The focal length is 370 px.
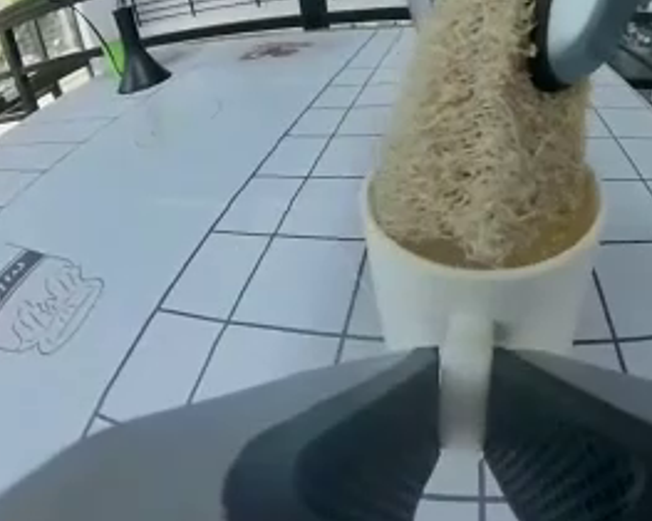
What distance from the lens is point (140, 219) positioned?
0.314 m

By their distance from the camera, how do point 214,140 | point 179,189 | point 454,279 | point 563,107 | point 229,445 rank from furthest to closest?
1. point 214,140
2. point 179,189
3. point 454,279
4. point 563,107
5. point 229,445

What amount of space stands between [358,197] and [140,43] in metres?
0.563

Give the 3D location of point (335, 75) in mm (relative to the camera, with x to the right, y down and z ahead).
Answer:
(3, -251, 485)

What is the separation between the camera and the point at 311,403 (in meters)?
0.081

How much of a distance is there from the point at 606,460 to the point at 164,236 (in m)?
0.295

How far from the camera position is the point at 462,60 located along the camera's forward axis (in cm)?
8.1

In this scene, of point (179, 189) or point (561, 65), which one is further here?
point (179, 189)

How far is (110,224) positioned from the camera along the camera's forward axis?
320mm

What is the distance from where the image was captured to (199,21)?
561.9 centimetres

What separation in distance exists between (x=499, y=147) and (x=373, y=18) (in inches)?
33.45

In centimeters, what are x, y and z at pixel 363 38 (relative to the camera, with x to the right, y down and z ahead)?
(4.8, -40.1, 61.4)

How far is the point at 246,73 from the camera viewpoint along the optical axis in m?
0.563

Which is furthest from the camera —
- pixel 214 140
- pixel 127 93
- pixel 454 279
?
pixel 127 93

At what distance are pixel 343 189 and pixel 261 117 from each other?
189 millimetres

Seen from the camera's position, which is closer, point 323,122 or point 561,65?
point 561,65

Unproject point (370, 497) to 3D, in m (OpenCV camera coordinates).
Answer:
(0.007, 0.052, 0.081)

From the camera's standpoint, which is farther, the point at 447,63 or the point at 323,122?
the point at 323,122

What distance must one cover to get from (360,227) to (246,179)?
0.124 meters

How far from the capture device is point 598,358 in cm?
14.6

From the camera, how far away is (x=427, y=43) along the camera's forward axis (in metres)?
0.086

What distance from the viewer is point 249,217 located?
287 millimetres

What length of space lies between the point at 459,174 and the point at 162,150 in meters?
0.386
